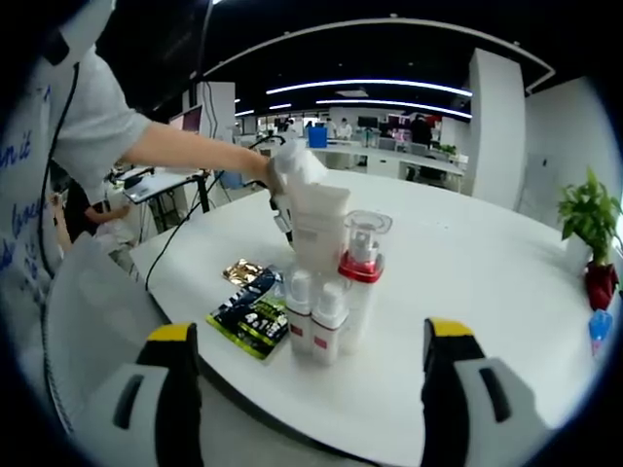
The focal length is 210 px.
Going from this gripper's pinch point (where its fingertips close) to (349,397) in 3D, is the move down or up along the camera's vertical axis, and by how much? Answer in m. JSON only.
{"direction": "down", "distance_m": 0.119}

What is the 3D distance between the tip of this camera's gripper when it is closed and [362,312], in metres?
0.06

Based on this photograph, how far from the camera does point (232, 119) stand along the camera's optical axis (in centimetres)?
384.0

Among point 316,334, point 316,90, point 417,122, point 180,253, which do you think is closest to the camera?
point 316,334

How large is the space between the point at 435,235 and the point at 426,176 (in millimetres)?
2759

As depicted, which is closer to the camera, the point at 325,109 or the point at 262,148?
the point at 262,148

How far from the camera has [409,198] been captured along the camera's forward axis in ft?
2.44

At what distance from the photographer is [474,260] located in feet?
1.18

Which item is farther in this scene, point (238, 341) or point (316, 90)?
point (316, 90)

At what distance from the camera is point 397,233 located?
486 mm

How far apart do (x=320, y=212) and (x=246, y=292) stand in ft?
0.68

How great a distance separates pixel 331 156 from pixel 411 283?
10.018 ft

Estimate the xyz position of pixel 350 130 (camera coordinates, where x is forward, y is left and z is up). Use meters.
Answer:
(4.709, -1.040, 2.586)

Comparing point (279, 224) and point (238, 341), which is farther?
point (279, 224)

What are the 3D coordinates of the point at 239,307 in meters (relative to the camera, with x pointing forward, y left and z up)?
(0.275, 0.104, -0.112)

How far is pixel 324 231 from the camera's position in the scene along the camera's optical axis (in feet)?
0.58

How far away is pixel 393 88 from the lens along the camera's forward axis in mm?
3900

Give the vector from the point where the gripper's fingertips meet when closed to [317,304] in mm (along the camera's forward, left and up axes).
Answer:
(36, 5, -5)

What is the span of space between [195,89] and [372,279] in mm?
861

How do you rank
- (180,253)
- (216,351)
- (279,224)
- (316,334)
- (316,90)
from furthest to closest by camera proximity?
(316,90)
(180,253)
(279,224)
(216,351)
(316,334)

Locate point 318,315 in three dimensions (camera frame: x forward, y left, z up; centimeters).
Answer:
(16.4, -0.7, -7.1)

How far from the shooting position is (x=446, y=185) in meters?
2.29

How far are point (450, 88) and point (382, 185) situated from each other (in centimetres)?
433.7

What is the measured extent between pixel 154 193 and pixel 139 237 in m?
1.31

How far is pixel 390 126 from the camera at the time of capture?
411.2 cm

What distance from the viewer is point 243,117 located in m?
4.76

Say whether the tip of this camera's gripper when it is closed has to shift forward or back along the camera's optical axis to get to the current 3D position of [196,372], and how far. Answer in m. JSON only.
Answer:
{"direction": "back", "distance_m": 0.061}
